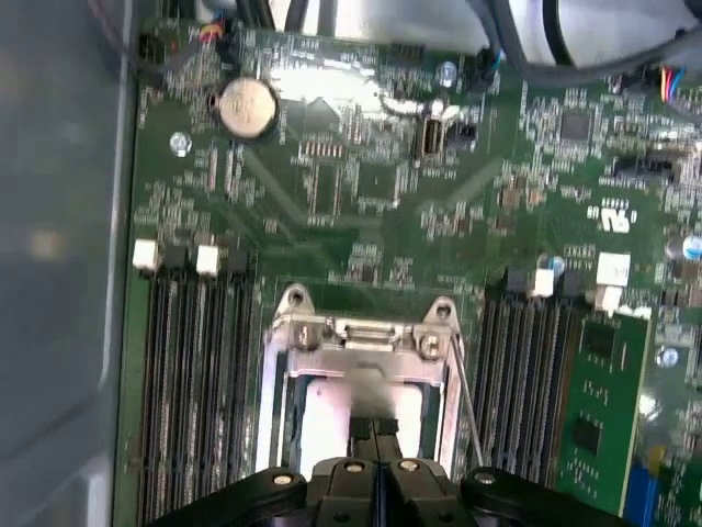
Which side should I shove the green memory card at (598, 407) from, left or right, so it slides out of the frame across the closer side edge? Left.
Right or left: which direction should I push the green memory card at (598, 407) to widen its gap from the photo's centre line? Right.
If rows were numbered upward starting from the bottom edge, which of the green memory card at (598, 407) or the coin battery at (247, 107) would be in a lower-numbered row? The green memory card.
